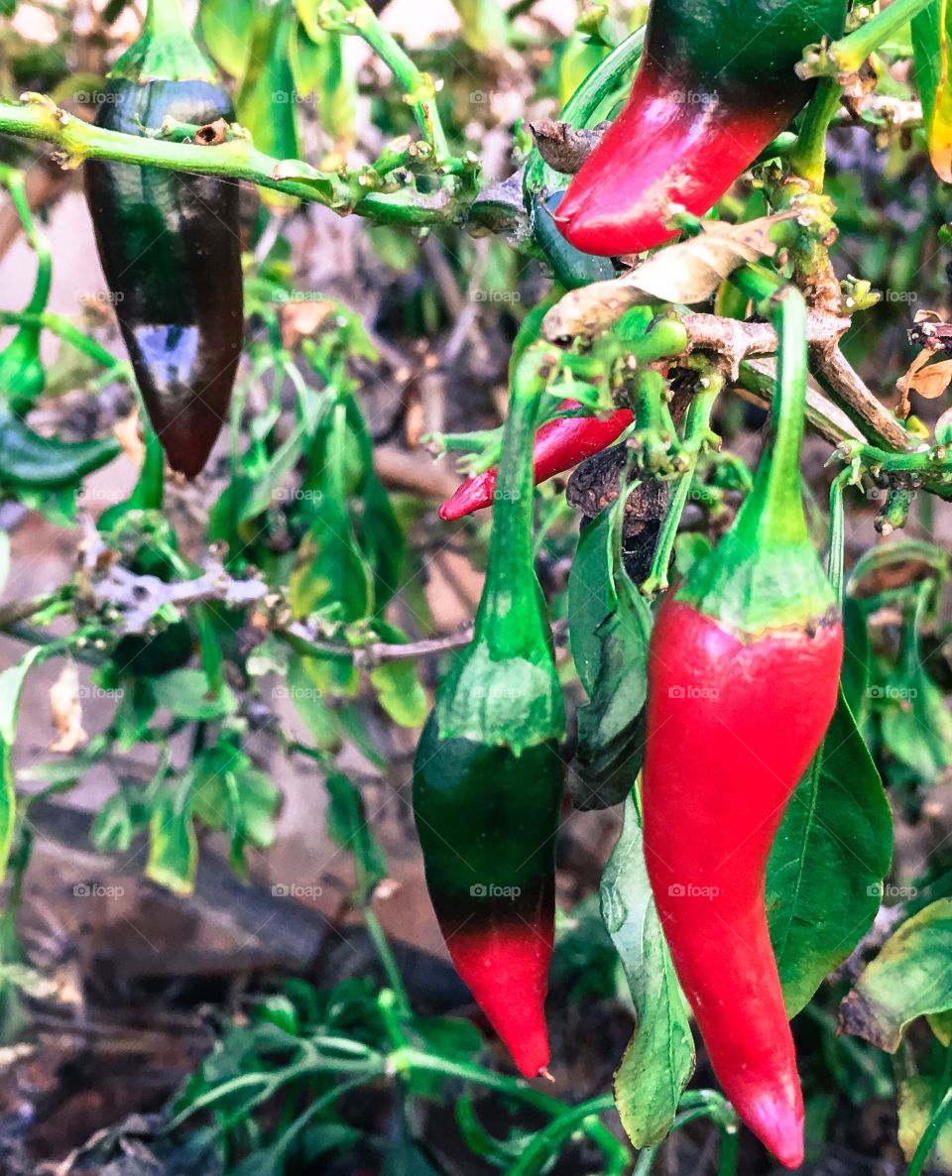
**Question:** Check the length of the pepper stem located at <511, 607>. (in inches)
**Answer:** 1.7

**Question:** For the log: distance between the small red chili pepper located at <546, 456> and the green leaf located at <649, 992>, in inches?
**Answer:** 3.1

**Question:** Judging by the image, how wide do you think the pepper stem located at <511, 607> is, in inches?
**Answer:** 0.3

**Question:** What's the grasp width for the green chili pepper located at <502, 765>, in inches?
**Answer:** 0.6

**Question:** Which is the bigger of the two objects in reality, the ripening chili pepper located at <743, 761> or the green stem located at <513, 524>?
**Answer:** ripening chili pepper

